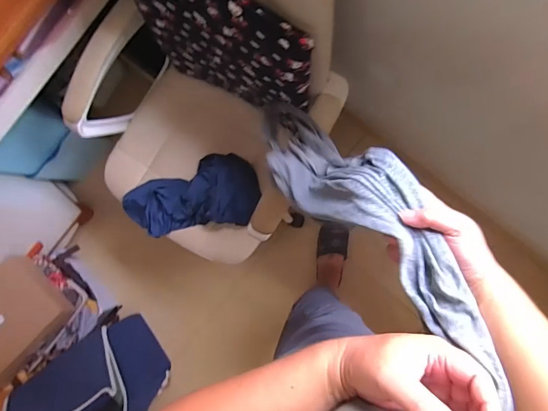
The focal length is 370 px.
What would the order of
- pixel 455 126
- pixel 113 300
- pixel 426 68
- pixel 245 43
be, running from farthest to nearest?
pixel 113 300 → pixel 455 126 → pixel 426 68 → pixel 245 43

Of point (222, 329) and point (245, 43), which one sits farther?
point (222, 329)

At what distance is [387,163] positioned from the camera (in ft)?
1.468

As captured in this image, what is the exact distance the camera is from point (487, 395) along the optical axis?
0.917 ft

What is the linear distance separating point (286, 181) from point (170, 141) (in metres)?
0.577

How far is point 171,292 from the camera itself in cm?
163.1

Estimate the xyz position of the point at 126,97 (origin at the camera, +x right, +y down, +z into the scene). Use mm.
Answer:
(-610, -450, 1577)

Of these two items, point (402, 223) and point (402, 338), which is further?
point (402, 223)

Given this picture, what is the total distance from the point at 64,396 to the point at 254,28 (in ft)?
4.490

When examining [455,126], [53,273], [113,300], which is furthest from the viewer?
[113,300]

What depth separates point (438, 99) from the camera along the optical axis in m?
1.212

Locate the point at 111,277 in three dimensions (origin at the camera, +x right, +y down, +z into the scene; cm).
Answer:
(-66.4, 29.4, 158.6)

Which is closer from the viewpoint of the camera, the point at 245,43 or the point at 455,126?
the point at 245,43

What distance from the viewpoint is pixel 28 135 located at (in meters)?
1.153

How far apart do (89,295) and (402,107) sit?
4.377 ft

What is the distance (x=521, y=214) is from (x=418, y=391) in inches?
51.06

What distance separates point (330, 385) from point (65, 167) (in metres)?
1.425

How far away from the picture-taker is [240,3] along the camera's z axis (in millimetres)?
610

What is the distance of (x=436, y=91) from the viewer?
118.3 centimetres

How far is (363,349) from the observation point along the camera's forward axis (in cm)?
33.7

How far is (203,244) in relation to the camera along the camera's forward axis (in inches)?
40.84

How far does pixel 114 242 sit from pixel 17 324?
0.418 m

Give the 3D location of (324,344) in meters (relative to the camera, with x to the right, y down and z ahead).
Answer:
(0.050, 0.135, 0.366)
